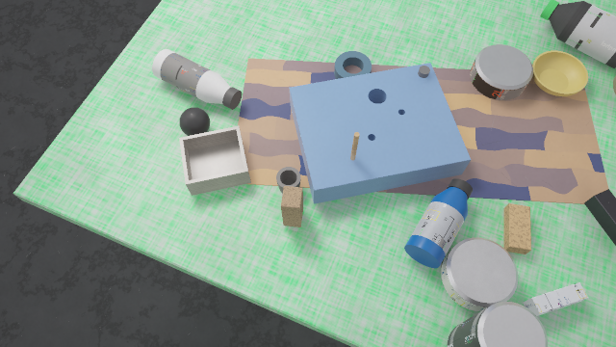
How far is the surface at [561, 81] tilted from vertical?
~90°.
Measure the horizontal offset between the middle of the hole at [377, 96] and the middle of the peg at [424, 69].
~3.1 inches.
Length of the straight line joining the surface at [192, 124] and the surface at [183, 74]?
~3.3 inches.
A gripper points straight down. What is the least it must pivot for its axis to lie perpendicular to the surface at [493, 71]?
~0°.
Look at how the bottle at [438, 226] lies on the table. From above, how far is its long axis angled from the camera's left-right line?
~57°.
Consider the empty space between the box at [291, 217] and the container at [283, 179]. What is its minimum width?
~0.5 inches.
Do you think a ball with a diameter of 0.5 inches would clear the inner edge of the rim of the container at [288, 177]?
Yes.
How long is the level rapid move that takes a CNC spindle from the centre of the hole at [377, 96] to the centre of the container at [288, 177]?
~6.8 inches.
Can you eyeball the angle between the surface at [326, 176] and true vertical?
~90°.
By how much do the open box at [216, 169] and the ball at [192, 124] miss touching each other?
~0.4 inches.
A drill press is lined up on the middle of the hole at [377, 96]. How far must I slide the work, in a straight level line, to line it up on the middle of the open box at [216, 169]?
~9.5 inches.
